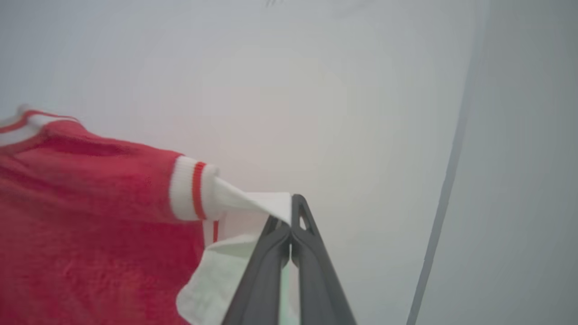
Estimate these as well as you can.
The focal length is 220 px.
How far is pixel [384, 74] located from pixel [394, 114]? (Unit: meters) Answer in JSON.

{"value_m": 0.047}

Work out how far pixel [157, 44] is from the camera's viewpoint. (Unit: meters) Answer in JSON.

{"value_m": 0.241}

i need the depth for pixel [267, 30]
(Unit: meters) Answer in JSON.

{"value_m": 0.247}

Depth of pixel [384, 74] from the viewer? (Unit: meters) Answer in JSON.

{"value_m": 0.251}

